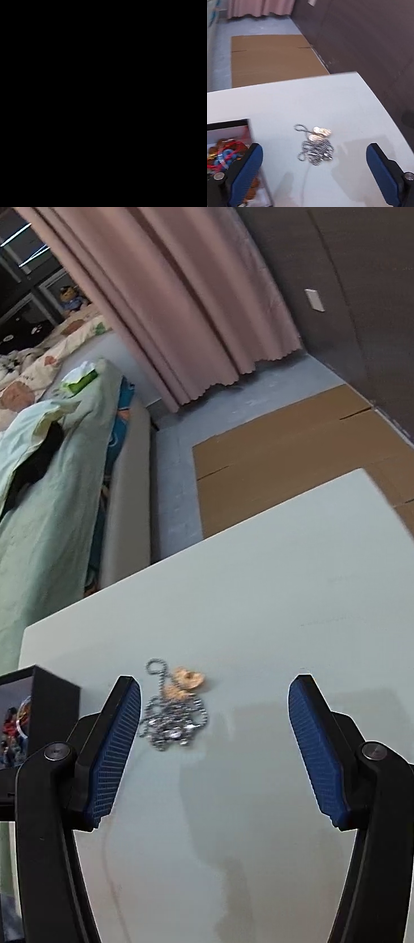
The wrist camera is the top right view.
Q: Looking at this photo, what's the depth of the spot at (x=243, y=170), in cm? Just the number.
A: 8
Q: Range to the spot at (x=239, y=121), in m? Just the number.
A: 0.18
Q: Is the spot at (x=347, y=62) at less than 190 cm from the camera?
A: yes
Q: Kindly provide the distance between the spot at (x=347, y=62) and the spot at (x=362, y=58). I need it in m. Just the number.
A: 0.14
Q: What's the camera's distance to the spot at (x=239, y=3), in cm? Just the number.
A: 114
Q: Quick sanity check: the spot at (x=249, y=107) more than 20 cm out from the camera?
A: yes
